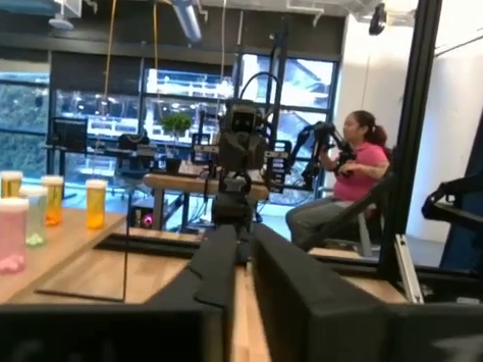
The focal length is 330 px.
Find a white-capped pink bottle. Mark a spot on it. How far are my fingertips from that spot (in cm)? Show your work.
Where the fingertips would meet: at (241, 239), depth: about 11.0 cm
White-capped pink bottle: at (11, 207), depth: about 27.8 cm
Forward = object depth - fingertip depth = 27.8 - 11.0 = 16.8 cm
Right of the fingertips: about -17.9 cm
Down from the fingertips: about 0.3 cm
Total distance = sqrt(forward^2 + right^2 + down^2) = sqrt(16.8^2 + (-17.9)^2 + 0.3^2) = 24.6 cm
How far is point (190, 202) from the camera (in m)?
2.966
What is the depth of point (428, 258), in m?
3.344
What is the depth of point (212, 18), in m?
4.233
